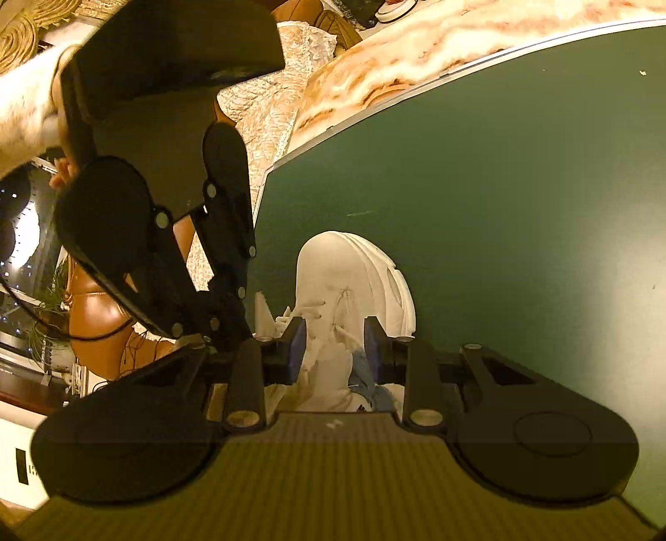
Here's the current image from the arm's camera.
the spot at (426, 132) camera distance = 14 inches
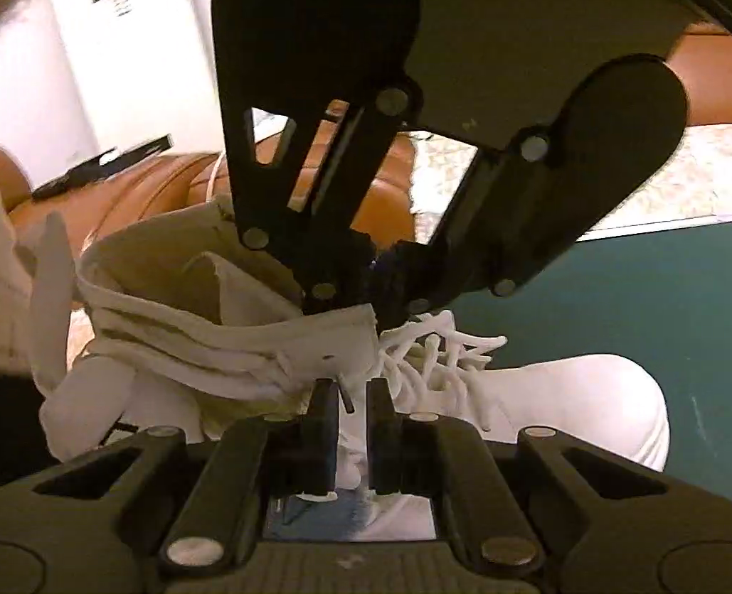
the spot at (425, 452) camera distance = 4 inches
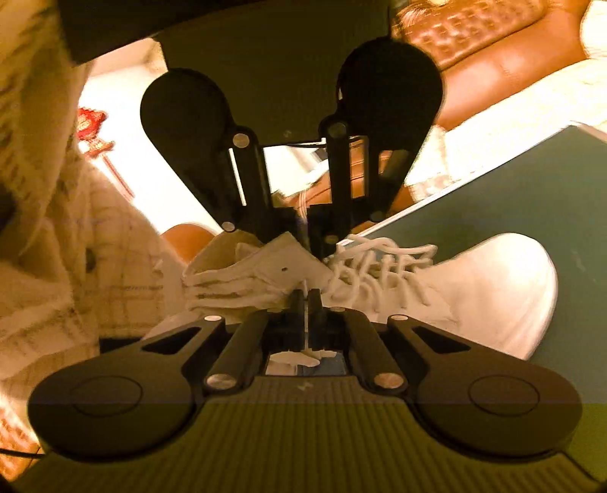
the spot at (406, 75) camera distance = 2 inches
